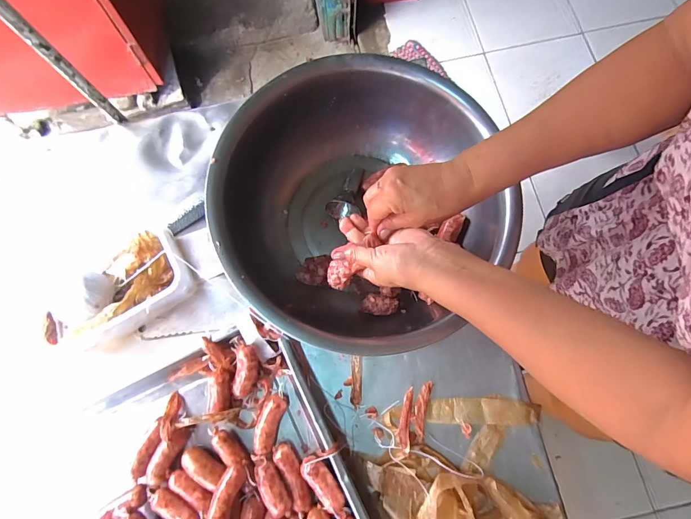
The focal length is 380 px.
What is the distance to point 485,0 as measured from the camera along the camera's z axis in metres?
1.537

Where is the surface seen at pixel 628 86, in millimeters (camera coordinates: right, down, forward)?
(249, -153, 323)

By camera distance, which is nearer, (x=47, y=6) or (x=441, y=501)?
(x=441, y=501)

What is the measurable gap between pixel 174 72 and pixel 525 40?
1391 millimetres

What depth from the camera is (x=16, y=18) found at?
47.8cm

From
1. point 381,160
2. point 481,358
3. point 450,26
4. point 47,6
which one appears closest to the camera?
point 481,358

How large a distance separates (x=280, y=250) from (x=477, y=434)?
1.219 ft

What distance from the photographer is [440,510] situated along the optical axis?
1.488 feet

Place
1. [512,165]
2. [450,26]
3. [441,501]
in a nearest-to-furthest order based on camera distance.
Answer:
1. [512,165]
2. [441,501]
3. [450,26]

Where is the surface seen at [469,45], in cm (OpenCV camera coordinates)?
(49.7, -85.4, 147.7)

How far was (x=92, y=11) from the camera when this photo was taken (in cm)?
109.0

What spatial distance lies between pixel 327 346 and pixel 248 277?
0.122 metres

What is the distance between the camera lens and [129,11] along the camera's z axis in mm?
1390

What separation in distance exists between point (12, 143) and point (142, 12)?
0.740m

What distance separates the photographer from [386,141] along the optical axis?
1.912 feet

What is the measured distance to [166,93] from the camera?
4.791 feet

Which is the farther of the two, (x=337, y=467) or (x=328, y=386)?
(x=328, y=386)

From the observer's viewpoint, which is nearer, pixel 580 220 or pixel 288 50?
pixel 580 220

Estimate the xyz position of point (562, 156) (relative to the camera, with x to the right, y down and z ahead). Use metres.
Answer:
(0.212, -0.101, 0.361)

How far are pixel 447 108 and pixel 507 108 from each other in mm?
1105

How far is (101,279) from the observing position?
1.745 ft

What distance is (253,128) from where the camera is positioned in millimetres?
491

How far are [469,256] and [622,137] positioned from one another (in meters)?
0.177
